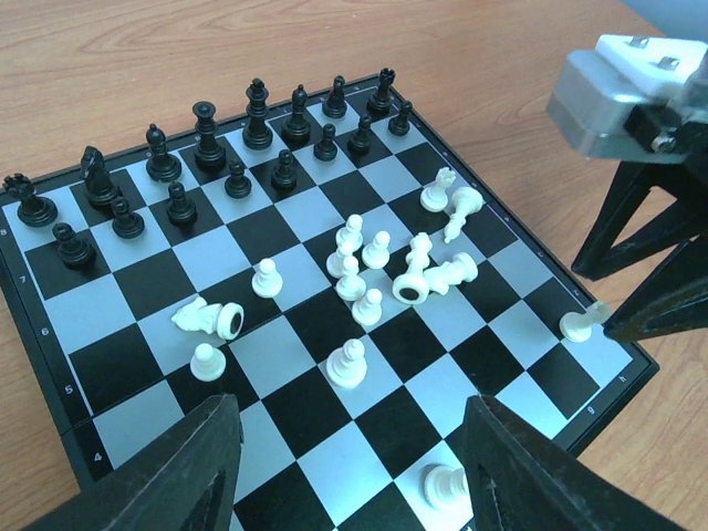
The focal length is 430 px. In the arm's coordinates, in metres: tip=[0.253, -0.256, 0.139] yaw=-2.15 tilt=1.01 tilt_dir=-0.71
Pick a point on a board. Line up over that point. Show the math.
Board: pixel (337, 458)
Where the gripper would land: (302, 478)
Offset right in the picture ≈ 0.016 m
Offset up in the picture ≈ 0.009 m
Picture right, in the arm's axes = (cos(yaw), sin(yaw)) = (cos(-2.15), sin(-2.15)) = (-0.547, -0.837)
Picture up, in the arm's axes = (-sin(yaw), cos(yaw)) = (0.837, -0.547)
Move = offset right * picture right + offset up * picture up = 0.016 * (-0.547, -0.837) + 0.009 * (0.837, -0.547) = (-0.001, -0.018) m
New position = tip + move = (0.253, -0.256) + (-0.001, -0.018) = (0.252, -0.274) m
Length of the move = sqrt((-0.001)^2 + (-0.018)^2) = 0.018 m
Lined up before moving (within 0.02 m)? 0.018 < 0.02, so yes
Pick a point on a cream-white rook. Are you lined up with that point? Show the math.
Cream-white rook: pixel (468, 201)
Where the gripper would land: (302, 478)
Offset right in the picture ≈ 0.091 m
Offset up in the picture ≈ 0.156 m
Picture right, in the arm's axes = (cos(yaw), sin(yaw)) = (cos(-2.15), sin(-2.15)) = (-0.547, -0.837)
Picture up, in the arm's axes = (-sin(yaw), cos(yaw)) = (0.837, -0.547)
Move = offset right * picture right + offset up * picture up = 0.091 * (-0.547, -0.837) + 0.156 * (0.837, -0.547) = (0.081, -0.161) m
New position = tip + move = (0.253, -0.256) + (0.081, -0.161) = (0.334, -0.417) m
Length of the move = sqrt(0.081^2 + (-0.161)^2) = 0.180 m
Lined up (within 0.02 m)? 0.180 >= 0.02, so no
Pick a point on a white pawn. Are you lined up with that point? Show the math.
White pawn: pixel (374, 254)
Where the gripper would land: (302, 478)
Offset right in the picture ≈ 0.032 m
Offset up in the picture ≈ 0.114 m
Picture right, in the arm's axes = (cos(yaw), sin(yaw)) = (cos(-2.15), sin(-2.15)) = (-0.547, -0.837)
Picture up, in the arm's axes = (-sin(yaw), cos(yaw)) = (0.837, -0.547)
Move = offset right * picture right + offset up * picture up = 0.032 * (-0.547, -0.837) + 0.114 * (0.837, -0.547) = (0.078, -0.089) m
New position = tip + move = (0.253, -0.256) + (0.078, -0.089) = (0.331, -0.345) m
Length of the move = sqrt(0.078^2 + (-0.089)^2) = 0.118 m
Lined up (within 0.02 m)? 0.118 >= 0.02, so no
